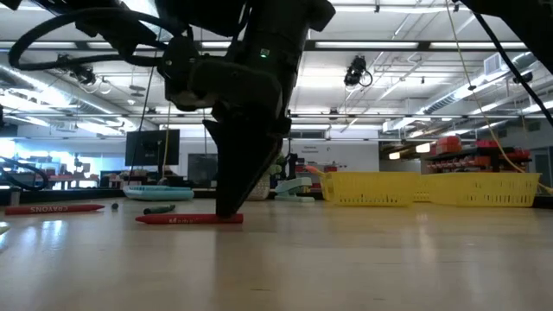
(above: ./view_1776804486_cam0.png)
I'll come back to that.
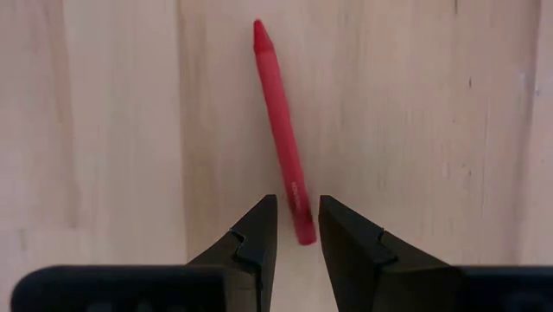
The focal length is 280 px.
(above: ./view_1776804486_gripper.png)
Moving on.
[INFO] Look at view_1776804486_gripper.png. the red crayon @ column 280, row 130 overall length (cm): 9
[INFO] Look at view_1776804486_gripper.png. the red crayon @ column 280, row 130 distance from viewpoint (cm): 10
